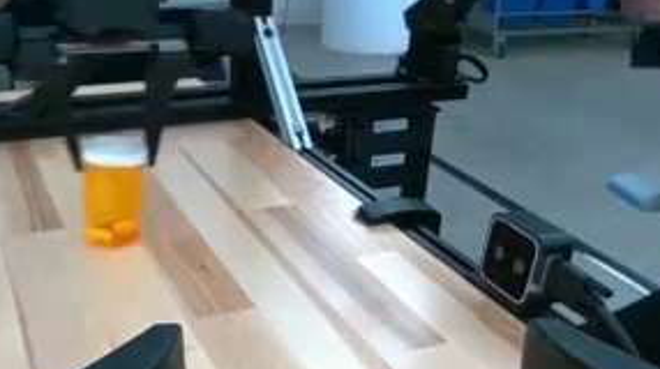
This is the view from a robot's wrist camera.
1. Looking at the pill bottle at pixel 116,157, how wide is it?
0.039 m.
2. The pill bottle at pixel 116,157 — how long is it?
0.078 m.
